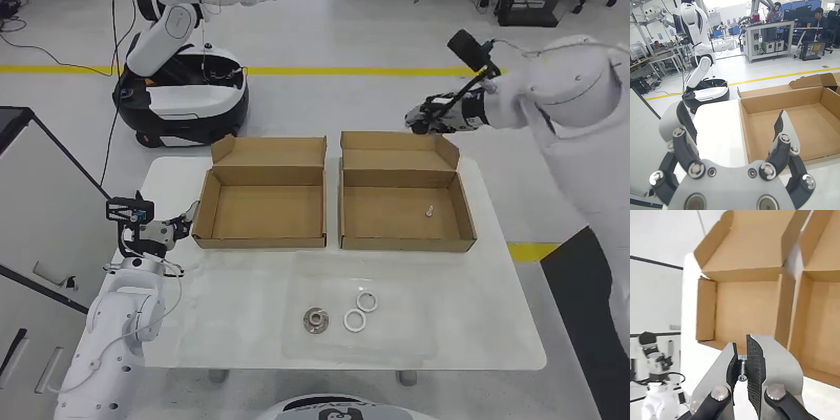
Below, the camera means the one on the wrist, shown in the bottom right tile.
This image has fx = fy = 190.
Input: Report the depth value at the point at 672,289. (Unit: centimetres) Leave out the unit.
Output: 103.3
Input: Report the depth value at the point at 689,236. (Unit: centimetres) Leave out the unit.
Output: 198.3
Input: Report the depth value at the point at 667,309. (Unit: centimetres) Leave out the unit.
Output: 102.1
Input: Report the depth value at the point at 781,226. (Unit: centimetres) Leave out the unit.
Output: 52.2
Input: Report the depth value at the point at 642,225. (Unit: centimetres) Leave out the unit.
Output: 266.7
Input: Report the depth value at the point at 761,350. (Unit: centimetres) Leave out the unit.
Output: 10.5
